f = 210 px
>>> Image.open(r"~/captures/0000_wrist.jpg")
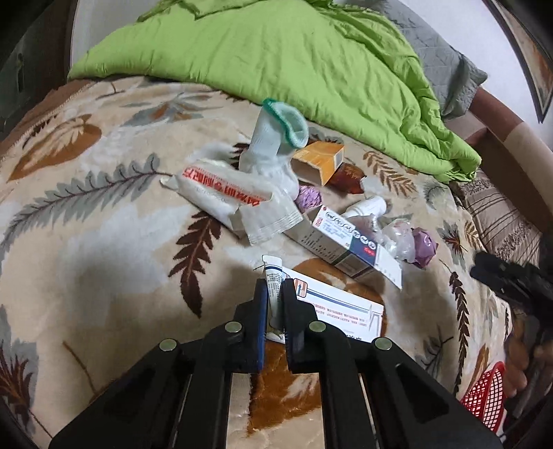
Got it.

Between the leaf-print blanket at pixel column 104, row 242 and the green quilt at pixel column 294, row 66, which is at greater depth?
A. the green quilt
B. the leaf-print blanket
A.
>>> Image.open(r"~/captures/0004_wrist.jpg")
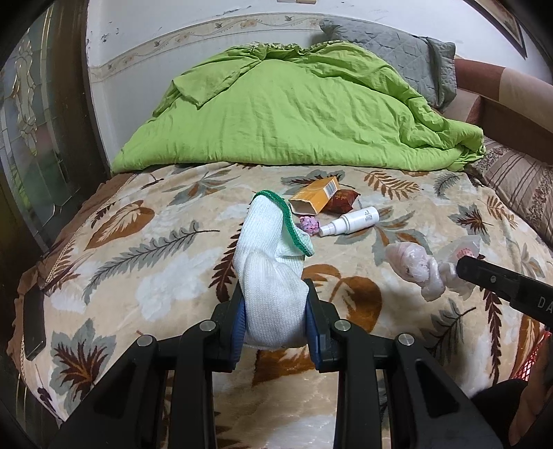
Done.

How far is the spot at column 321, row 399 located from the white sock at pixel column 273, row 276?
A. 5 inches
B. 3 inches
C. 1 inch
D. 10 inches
A.
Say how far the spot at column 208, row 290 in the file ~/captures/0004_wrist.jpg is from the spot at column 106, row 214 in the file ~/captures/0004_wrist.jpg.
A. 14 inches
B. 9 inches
A.
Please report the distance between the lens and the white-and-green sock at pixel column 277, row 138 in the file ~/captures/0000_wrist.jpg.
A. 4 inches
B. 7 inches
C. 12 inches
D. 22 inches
B.
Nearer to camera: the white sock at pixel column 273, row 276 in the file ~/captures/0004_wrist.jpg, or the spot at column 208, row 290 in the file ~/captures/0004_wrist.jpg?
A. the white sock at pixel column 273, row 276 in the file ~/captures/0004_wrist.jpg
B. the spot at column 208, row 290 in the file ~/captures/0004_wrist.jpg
A.
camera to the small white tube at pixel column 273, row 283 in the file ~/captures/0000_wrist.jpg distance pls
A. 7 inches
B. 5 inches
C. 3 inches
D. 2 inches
B.
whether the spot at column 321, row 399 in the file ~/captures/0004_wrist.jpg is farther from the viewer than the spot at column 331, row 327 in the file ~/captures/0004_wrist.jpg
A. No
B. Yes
B.
